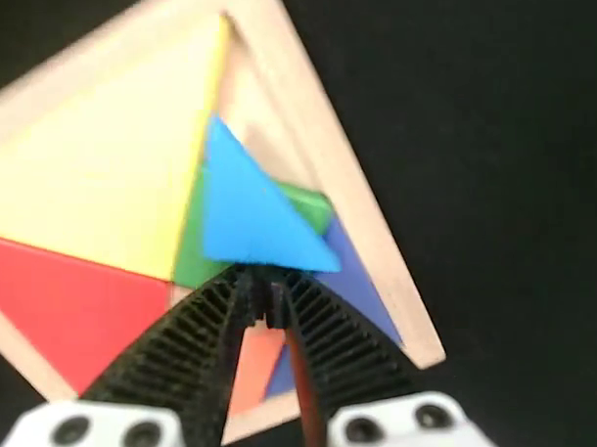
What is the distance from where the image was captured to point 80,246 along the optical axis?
0.120m

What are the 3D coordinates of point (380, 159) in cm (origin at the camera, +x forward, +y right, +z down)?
(11.3, 2.1, -1.6)

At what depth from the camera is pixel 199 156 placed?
0.111 metres

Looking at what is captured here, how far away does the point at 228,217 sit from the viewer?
0.115 m

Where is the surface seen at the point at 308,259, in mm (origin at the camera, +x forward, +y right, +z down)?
(118, 3, 10)

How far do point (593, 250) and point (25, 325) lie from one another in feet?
0.543

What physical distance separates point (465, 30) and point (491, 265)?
0.065 m

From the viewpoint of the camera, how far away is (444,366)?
145mm

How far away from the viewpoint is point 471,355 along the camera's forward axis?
143 millimetres

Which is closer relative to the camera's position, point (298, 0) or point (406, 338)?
point (298, 0)

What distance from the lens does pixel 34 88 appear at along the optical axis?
10.3 cm

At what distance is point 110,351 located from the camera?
13.4 centimetres

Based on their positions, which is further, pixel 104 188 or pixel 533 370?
pixel 533 370

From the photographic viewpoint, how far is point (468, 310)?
13.5 cm

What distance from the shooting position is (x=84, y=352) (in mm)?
134

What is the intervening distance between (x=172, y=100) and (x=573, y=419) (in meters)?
0.170

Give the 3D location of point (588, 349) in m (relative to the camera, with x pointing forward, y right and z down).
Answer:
(0.143, 0.095, 0.041)

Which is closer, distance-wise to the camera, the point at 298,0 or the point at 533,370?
the point at 298,0

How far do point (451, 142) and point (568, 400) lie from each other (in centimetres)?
10.7

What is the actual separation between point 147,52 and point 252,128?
29 millimetres

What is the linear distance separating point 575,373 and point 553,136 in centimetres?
8.5

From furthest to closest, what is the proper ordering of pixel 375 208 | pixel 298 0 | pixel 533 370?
pixel 533 370 > pixel 375 208 > pixel 298 0

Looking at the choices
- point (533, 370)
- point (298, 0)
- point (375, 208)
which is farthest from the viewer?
point (533, 370)
